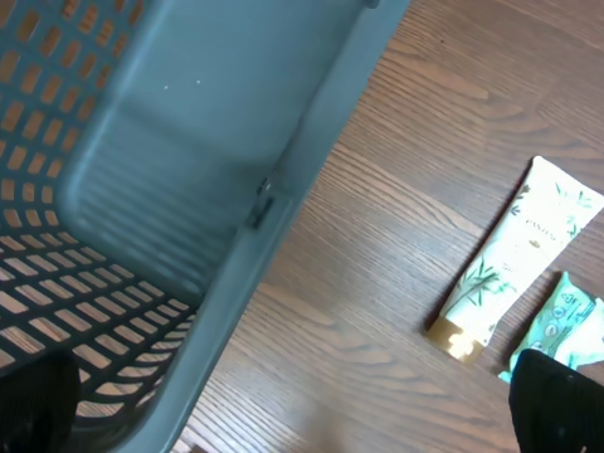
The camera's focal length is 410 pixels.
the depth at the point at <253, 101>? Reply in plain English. It's 42.0cm away.
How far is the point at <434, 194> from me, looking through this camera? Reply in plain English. Depth: 42.7cm.
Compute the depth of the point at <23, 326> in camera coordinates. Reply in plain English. Roughly 24.6cm.
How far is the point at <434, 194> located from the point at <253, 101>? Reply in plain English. That's roughly 21.0cm.
